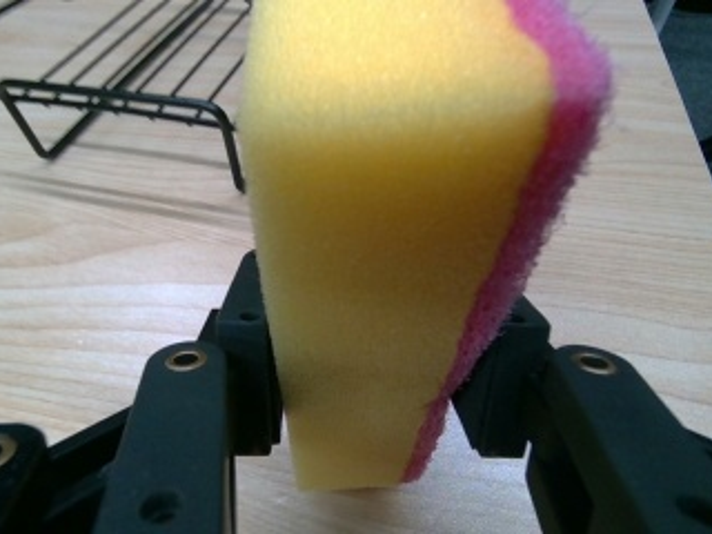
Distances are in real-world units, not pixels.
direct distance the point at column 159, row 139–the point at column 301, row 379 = 21.1 cm
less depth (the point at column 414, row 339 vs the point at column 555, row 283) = the point at column 414, row 339
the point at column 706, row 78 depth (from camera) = 140.9 cm
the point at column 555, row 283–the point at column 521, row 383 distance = 11.2 cm
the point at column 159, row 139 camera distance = 24.1 cm
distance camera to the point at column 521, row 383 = 8.1 cm
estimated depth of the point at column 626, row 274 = 18.5 cm
